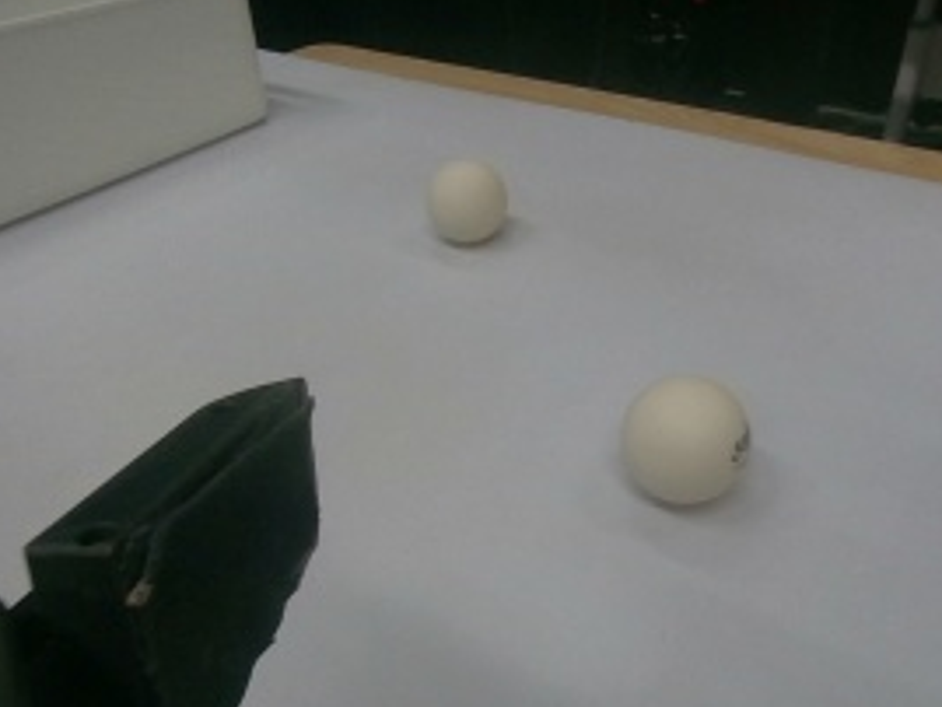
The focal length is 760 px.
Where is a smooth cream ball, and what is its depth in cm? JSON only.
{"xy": [684, 435], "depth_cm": 22.4}
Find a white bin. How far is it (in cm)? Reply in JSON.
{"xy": [15, 89], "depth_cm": 38.4}
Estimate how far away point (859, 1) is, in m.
1.77
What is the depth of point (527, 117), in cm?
52.1
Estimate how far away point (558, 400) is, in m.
0.29
